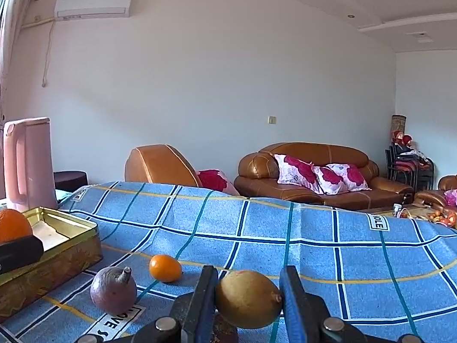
far object the pink kettle vs the yellow-green oval fruit located at 249,307: the pink kettle
width of the small mandarin in scene: 4.4 cm
camera depth of the purple fruit located at 114,289: 22.4 cm
deeper of the dark red fruit located at 224,335 and the small mandarin: the small mandarin
